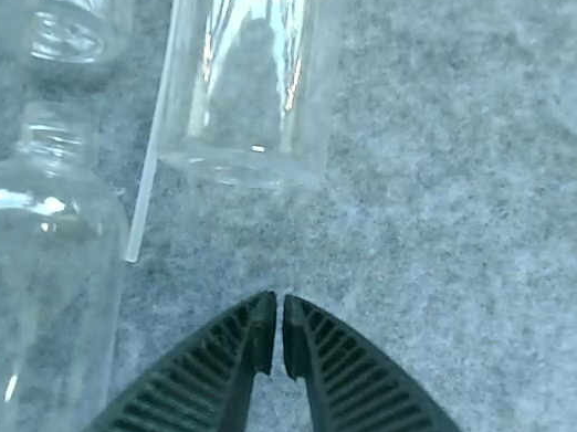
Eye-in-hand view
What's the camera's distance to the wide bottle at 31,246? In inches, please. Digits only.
5.9
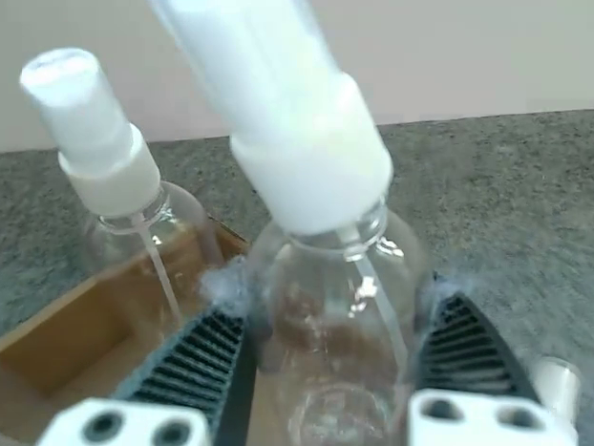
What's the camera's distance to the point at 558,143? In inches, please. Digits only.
11.2
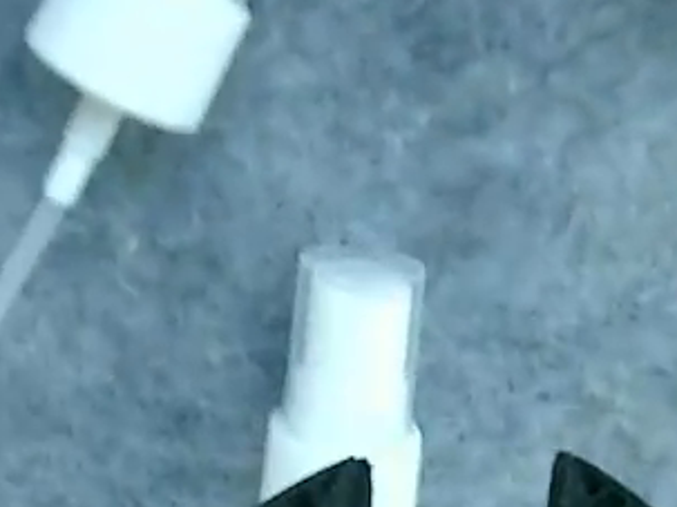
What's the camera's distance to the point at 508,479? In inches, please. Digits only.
6.0
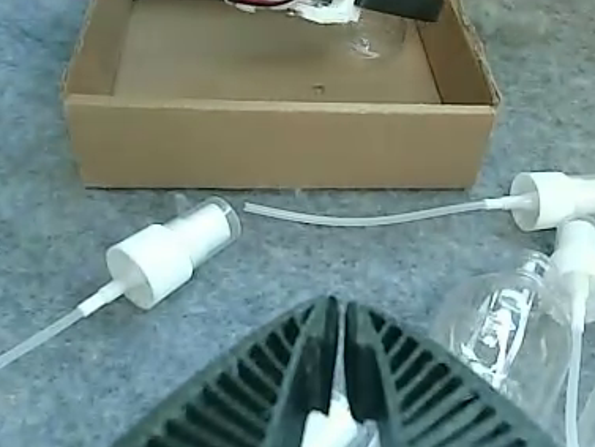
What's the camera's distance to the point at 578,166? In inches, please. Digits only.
11.8
